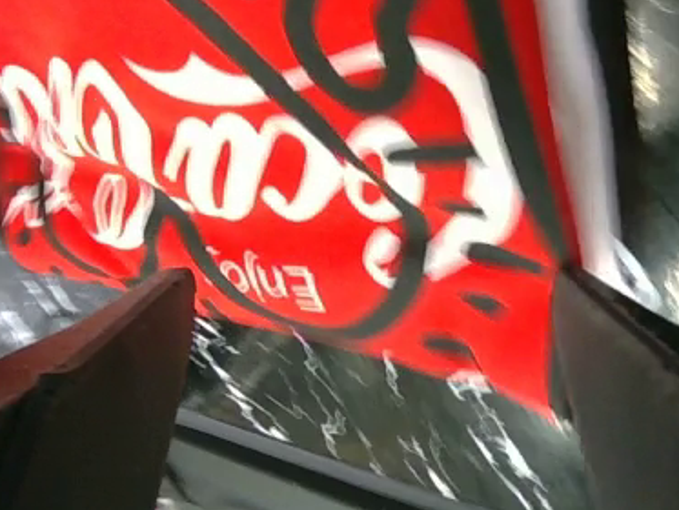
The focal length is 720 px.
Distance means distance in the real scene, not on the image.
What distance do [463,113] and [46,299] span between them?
38.0 cm

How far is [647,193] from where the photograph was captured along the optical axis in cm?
14.8

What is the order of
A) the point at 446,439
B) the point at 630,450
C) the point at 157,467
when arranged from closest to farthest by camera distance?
the point at 630,450, the point at 157,467, the point at 446,439

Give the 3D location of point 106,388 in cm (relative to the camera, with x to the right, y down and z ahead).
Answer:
(-3.3, 1.9, 10.5)

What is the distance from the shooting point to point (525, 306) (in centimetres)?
15.8

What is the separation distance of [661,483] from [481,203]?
0.066 meters

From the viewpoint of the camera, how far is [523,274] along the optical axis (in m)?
0.151

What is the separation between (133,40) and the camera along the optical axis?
16.9cm

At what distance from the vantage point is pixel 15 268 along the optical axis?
0.445 metres

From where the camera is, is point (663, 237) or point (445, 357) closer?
point (663, 237)

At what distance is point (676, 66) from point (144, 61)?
119 millimetres

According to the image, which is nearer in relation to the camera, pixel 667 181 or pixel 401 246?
pixel 667 181

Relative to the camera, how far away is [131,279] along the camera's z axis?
24.8 cm

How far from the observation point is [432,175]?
0.146 m

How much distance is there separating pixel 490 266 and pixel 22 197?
0.618ft

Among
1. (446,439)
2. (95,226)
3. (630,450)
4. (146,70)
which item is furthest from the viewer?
(446,439)

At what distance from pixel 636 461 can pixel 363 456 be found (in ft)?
0.755

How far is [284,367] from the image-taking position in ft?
1.019

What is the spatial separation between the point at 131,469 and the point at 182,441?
14.75 inches

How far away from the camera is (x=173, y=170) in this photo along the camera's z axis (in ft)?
0.640

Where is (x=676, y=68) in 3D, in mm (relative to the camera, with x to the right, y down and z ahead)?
(63, -35, 126)

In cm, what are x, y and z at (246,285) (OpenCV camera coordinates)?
(-2.6, 0.8, 20.4)

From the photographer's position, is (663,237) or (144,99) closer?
(663,237)
